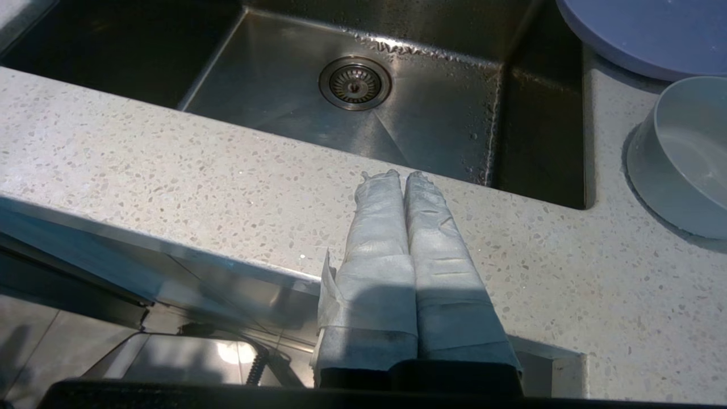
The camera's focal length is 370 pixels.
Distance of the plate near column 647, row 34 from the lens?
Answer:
31.4 cm
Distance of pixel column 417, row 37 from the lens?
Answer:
63.3 cm
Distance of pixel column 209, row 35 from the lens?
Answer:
60.2 cm
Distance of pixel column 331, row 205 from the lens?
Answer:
24.6 cm
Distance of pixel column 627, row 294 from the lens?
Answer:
22.3 cm
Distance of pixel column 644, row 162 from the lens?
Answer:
24.4 cm
